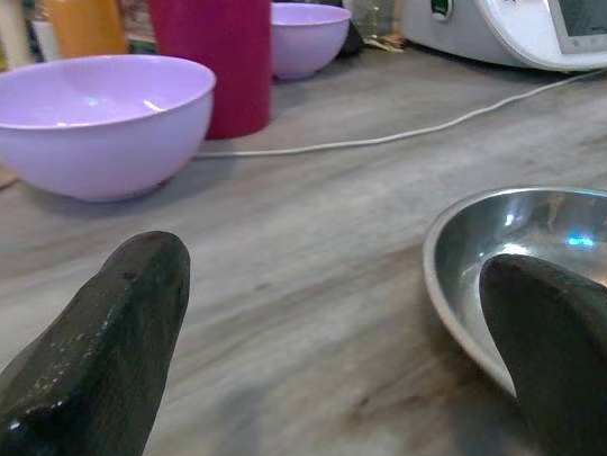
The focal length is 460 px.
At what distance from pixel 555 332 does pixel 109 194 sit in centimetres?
24.3

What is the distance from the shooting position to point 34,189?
29.5 cm

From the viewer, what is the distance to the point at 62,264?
23.1 centimetres

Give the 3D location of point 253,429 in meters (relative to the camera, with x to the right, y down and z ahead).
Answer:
(-0.017, 0.069, 0.154)

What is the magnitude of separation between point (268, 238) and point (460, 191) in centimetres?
13.3

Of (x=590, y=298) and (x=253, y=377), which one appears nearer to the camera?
(x=590, y=298)

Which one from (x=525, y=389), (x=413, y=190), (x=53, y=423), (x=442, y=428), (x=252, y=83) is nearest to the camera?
(x=53, y=423)

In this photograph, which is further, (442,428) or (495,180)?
(495,180)

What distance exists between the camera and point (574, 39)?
0.485 meters

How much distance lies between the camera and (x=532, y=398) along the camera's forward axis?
3.23 inches

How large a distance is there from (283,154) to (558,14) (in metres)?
0.369

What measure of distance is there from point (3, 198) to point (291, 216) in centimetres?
18.3

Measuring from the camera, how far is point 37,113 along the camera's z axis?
29.5 cm

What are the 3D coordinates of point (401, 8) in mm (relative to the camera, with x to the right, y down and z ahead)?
(150, -336, 689)

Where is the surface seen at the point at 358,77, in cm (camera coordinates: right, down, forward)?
(6.2, -17.1, 51.3)

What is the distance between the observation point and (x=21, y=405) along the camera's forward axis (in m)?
0.053

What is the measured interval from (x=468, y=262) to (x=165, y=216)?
0.560ft

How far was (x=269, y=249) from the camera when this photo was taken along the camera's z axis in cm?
24.1

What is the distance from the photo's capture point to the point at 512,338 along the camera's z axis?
0.089 m

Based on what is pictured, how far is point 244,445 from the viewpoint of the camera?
15.0cm

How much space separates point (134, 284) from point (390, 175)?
10.23 inches

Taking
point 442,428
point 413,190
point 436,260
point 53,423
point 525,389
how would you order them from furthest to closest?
point 413,190, point 436,260, point 442,428, point 525,389, point 53,423

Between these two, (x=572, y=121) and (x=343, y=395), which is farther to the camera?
(x=572, y=121)
